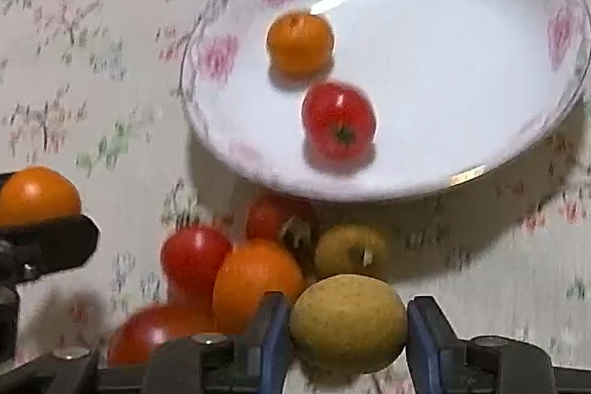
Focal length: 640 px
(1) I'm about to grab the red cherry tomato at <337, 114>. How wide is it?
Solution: ~2.9 cm
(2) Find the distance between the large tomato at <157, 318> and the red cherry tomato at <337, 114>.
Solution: ~10.4 cm
